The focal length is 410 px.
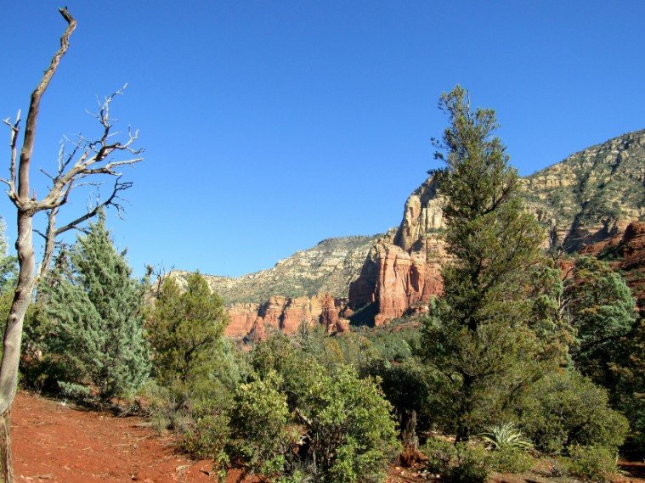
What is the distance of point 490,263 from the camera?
1221 cm

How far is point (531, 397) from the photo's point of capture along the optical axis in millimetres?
12242

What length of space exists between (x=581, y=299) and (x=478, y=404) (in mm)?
28928

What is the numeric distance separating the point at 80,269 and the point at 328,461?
1339 cm

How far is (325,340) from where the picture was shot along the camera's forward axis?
55000 millimetres

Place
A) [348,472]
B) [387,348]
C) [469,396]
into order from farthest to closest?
[387,348] → [469,396] → [348,472]

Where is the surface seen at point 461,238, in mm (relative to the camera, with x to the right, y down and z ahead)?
(4183, -103, 12492)

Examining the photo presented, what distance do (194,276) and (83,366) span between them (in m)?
4.87

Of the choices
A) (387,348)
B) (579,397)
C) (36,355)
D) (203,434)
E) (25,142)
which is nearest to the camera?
(25,142)

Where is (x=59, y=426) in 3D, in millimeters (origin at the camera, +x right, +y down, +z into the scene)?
(-7234, 5087, 11359)

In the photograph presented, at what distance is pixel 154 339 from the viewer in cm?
1523

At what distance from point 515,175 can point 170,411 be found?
13.1 meters

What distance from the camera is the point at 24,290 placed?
14.5 feet

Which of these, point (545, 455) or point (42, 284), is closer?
point (545, 455)

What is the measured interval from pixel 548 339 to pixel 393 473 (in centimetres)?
2074

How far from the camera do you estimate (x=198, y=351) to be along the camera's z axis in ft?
50.2

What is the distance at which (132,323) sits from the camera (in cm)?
1584

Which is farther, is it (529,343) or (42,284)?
(42,284)

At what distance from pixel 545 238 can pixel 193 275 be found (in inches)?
488

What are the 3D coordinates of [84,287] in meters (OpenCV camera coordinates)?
(-9.27, 1.79, 16.12)

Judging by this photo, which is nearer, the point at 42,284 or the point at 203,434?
the point at 203,434

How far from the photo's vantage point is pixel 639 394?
17109mm

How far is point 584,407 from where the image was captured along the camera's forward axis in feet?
45.5
